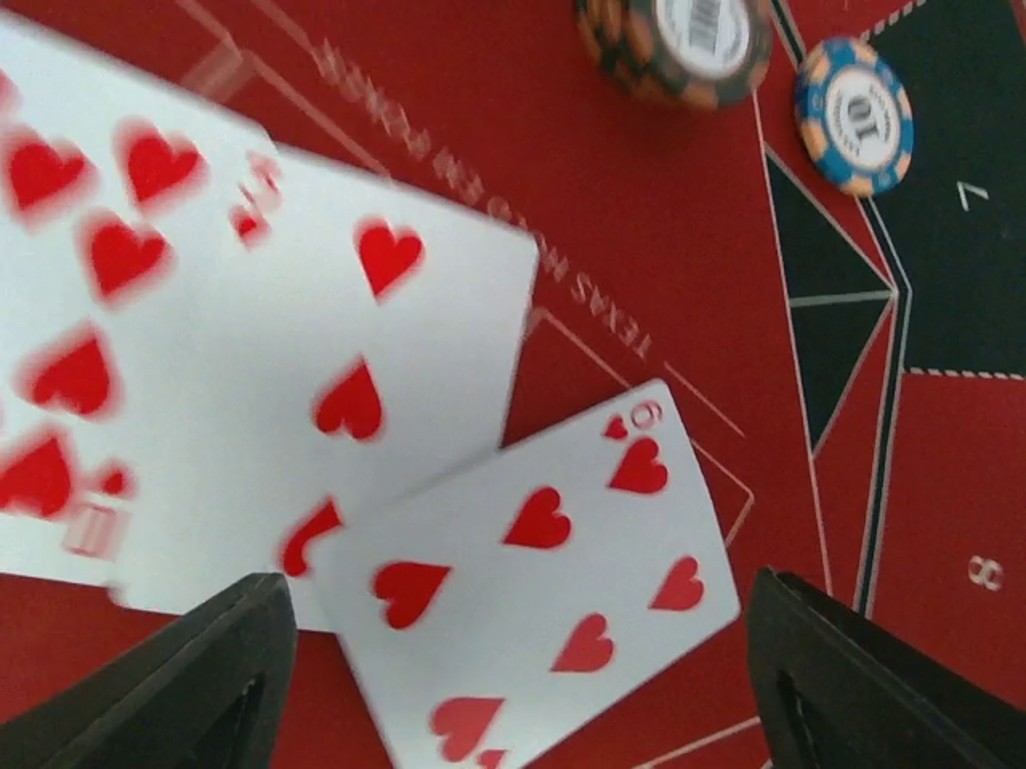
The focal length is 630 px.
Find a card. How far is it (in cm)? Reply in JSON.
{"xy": [515, 596], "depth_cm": 12.8}
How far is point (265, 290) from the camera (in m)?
0.11
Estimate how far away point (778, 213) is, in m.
0.16
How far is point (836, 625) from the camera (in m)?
0.07
